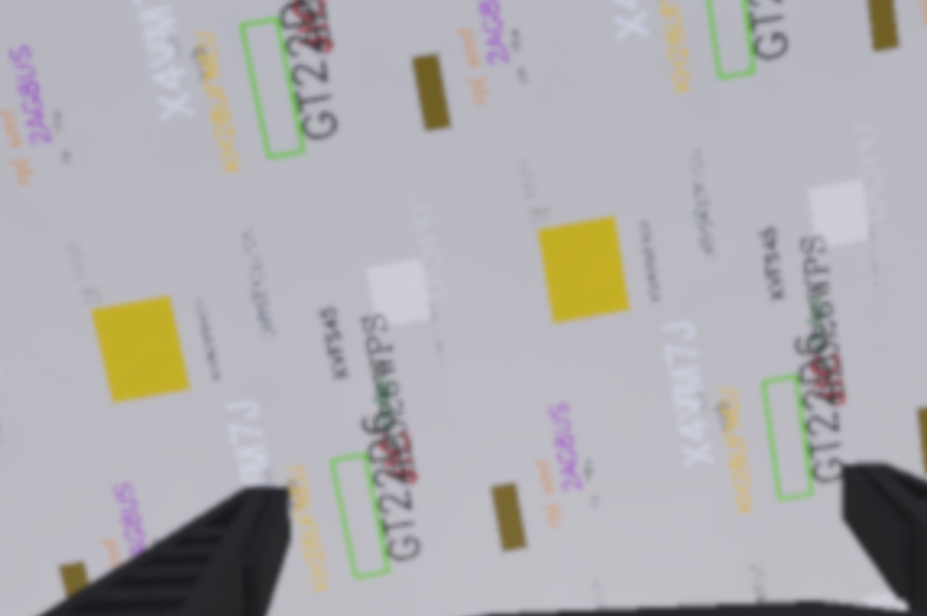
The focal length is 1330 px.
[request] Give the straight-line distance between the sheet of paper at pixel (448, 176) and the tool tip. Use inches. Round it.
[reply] 3 inches
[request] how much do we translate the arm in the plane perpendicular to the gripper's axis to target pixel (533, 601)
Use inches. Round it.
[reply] 0 inches left, 2 inches down
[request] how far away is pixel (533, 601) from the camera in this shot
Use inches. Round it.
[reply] 10 inches
